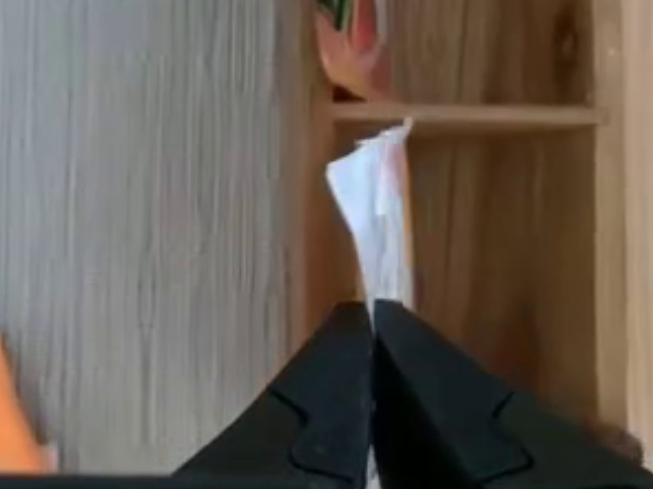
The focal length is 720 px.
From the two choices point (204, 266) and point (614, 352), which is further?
point (204, 266)

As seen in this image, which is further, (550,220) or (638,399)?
(638,399)

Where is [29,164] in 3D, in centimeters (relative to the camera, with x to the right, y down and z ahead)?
(-8.4, -2.2, 19.8)

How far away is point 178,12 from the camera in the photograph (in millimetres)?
203

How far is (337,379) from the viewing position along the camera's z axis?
0.08 metres

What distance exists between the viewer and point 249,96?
0.21 meters

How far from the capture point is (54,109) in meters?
0.20

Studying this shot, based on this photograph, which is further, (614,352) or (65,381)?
(65,381)

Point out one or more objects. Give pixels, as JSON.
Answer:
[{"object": "white-and-orange sachet", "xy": [377, 229]}]

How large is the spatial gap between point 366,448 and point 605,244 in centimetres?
12.7

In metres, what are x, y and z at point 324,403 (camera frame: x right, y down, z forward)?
(0.000, 0.016, 0.073)

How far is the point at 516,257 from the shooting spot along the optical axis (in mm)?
210

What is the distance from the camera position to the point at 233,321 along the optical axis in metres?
0.21

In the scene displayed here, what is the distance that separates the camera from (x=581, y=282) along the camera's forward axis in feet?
0.59

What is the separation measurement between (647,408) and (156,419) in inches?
5.96

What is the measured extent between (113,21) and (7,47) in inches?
1.20

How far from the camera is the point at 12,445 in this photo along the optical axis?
0.19m

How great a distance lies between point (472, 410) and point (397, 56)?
153 mm
